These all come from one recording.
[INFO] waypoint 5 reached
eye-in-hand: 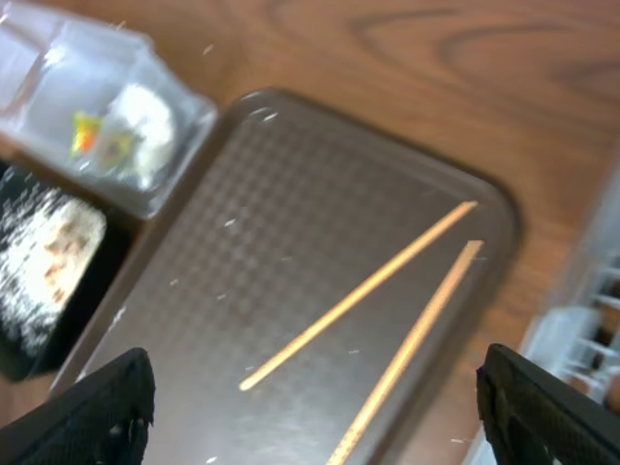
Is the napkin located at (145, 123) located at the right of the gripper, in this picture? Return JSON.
{"estimate": false}
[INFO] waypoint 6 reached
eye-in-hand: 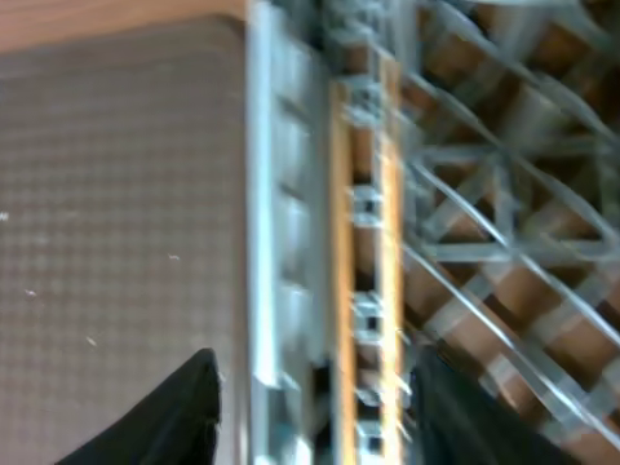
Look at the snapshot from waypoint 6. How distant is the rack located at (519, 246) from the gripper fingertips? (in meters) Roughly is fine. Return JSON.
{"estimate_m": 0.17}
